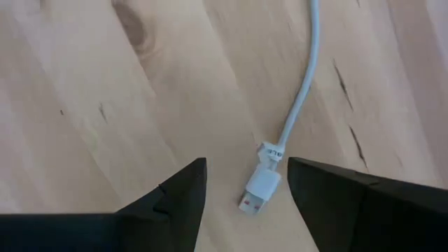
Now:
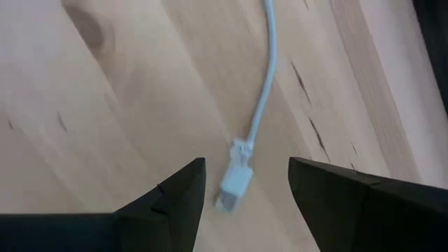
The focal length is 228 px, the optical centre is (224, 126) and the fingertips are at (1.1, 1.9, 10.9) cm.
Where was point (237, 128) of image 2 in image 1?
[271, 132]
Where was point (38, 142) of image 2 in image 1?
[82, 130]
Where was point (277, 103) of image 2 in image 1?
[315, 109]
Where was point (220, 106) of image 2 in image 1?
[253, 107]
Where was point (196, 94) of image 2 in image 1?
[229, 94]
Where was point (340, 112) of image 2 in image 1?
[387, 122]
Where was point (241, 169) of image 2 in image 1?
[269, 172]
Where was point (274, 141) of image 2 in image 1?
[308, 147]
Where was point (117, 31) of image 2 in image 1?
[158, 29]
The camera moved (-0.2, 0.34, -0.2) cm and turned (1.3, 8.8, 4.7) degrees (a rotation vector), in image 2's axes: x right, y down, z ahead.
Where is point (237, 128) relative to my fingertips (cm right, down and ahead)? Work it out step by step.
Match in image 1: (271, 132)
Lens distortion: small
Corrected for the turn = (271, 132) rotated by (-1.3, -8.8, -4.7) degrees = (236, 135)
Disparity in y = 135 - 128 = 7 px, too small to triangulate
Estimated depth ≈ 13.3 cm
Right of the camera = (x - centre x) · depth / focal length = (237 - 224) · 13.3 / 228 = 0.8 cm
Down from the camera = (y - centre y) · depth / focal length = (128 - 126) · 13.3 / 228 = 0.1 cm
From the fingertips = (right, down, depth) - fingertips = (0.8, 0.1, 13.3) - (1.1, 1.9, 10.9) = (-0.3, -1.8, 2.4) cm
Would the fingertips close on that exact spot? no
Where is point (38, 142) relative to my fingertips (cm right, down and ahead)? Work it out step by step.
Match in image 1: (82, 130)
Lens distortion: small
Corrected for the turn = (82, 130) rotated by (-1.3, -8.8, -4.7) degrees = (29, 151)
Disparity in x = 29 - 38 = -9 px, too small to triangulate
Estimated depth ≈ 10.3 cm
Right of the camera = (x - centre x) · depth / focal length = (38 - 224) · 10.3 / 228 = -8.4 cm
Down from the camera = (y - centre y) · depth / focal length = (142 - 126) · 10.3 / 228 = 0.7 cm
From the fingertips = (right, down, depth) - fingertips = (-8.4, 0.7, 10.3) - (1.1, 1.9, 10.9) = (-9.5, -1.2, -0.6) cm
Would the fingertips close on that exact spot? no
